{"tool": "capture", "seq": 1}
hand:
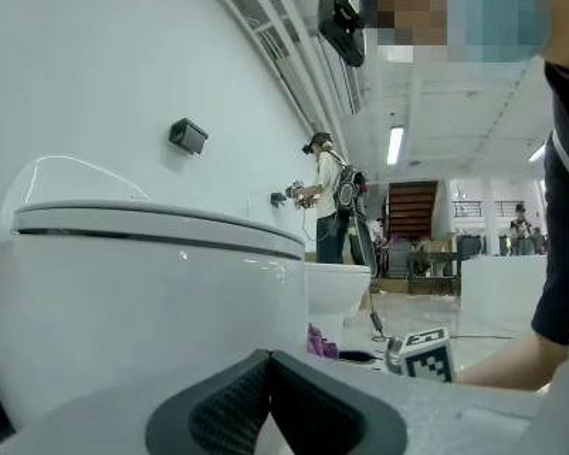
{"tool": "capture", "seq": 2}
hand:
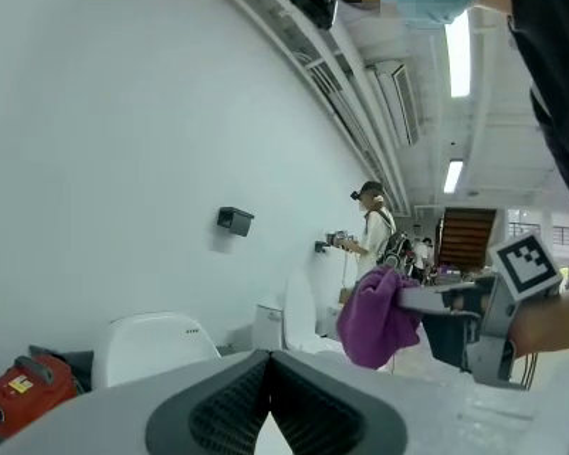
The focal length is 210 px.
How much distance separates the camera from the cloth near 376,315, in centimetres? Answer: about 25 cm
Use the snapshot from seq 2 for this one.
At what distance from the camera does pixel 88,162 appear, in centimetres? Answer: about 62 cm
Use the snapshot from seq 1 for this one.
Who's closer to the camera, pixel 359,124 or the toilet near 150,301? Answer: the toilet near 150,301
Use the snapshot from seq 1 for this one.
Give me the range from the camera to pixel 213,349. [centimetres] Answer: about 13 cm
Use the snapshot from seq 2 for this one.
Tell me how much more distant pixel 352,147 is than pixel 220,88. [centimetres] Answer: about 168 cm
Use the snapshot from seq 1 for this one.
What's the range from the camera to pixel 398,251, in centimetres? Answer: about 483 cm
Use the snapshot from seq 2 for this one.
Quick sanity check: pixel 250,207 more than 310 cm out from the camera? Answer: nope
